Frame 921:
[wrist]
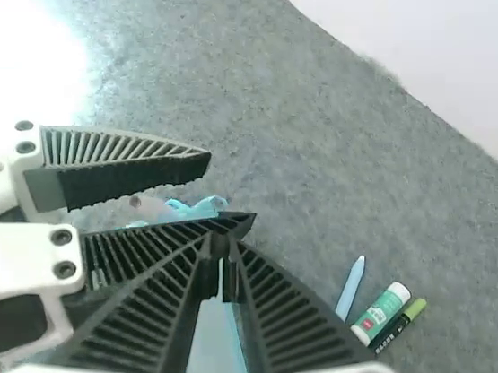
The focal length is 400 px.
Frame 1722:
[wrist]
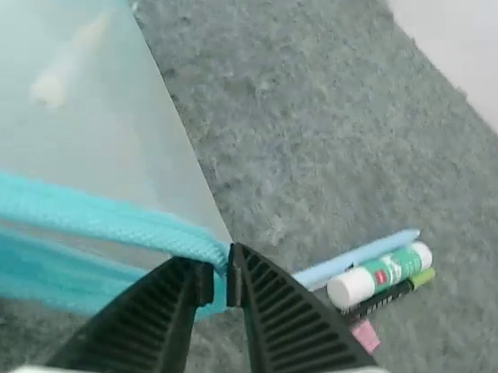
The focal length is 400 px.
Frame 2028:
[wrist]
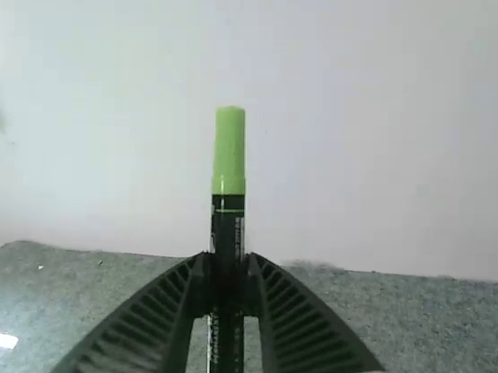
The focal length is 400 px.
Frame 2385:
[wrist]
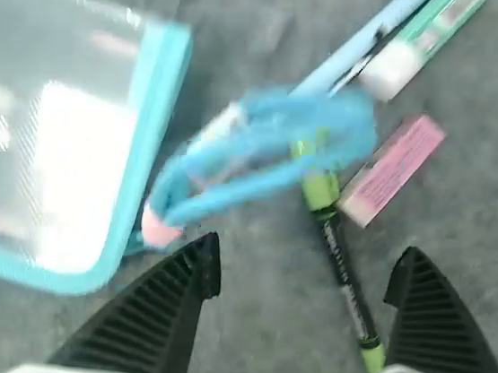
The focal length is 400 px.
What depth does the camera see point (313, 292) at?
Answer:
19.6 centimetres.
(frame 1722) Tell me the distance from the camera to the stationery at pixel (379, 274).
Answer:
24.9 centimetres.
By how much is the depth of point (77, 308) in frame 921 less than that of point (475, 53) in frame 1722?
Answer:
28.5 centimetres.
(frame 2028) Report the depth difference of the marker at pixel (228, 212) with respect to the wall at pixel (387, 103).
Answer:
-23.7 centimetres.
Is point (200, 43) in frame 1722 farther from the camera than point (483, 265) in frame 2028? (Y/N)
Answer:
N.
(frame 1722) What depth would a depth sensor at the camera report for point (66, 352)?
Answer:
8.1 centimetres.
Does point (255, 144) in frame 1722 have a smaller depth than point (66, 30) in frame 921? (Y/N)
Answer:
Y.
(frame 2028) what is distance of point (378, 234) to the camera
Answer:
45.0 centimetres.
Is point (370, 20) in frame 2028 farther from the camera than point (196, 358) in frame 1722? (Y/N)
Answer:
Y.
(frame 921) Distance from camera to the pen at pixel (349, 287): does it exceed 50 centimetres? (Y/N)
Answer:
N.
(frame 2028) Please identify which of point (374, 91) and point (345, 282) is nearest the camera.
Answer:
Point (374, 91).
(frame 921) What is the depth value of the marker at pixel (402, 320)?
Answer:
36.3 centimetres.
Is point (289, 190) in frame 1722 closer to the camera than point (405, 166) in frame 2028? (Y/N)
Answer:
Y.
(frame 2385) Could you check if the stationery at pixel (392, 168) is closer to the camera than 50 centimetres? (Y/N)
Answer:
Y.
